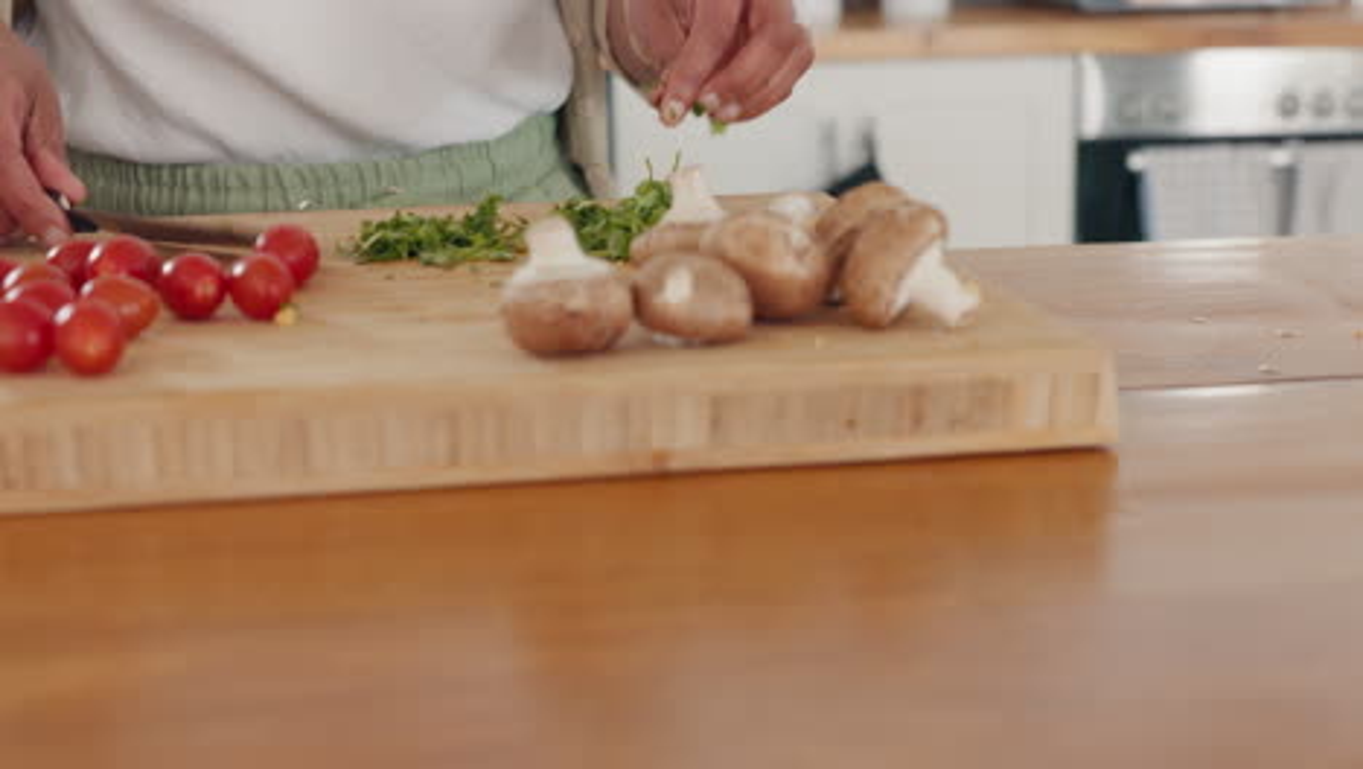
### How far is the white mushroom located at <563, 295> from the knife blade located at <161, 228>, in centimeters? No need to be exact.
32

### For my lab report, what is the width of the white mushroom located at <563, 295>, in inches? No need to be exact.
2

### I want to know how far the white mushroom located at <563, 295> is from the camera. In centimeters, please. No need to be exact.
98

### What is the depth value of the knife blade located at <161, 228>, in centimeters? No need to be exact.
123

